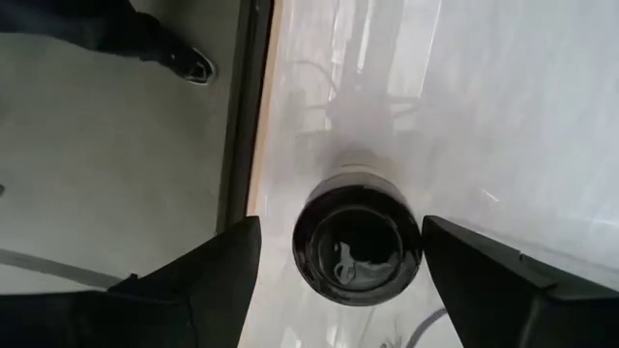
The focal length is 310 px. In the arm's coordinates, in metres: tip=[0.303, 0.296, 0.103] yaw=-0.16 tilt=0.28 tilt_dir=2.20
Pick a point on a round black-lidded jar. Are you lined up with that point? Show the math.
Round black-lidded jar: at (355, 237)
Where the gripper would land: (346, 228)
Gap right in the picture ≈ 0.003 m
Gap up in the picture ≈ -0.001 m
Picture right, in the arm's axes = (cos(yaw), sin(yaw)) = (cos(-0.16), sin(-0.16)) = (0.987, -0.159)
Picture up, in the arm's axes = (-sin(yaw), cos(yaw)) = (0.159, 0.987)
Move = gap right · picture right + gap up · picture up = 0.003 · (0.987, -0.159) + (-0.001) · (0.159, 0.987) = (0.003, -0.001) m
Target = tip + move = (0.303, 0.296) + (0.003, -0.001) = (0.306, 0.295) m
Distance to move = √(0.003² + (-0.001)²) = 0.003 m
Lined up (within 0.02 m)? 0.003 < 0.02, so yes
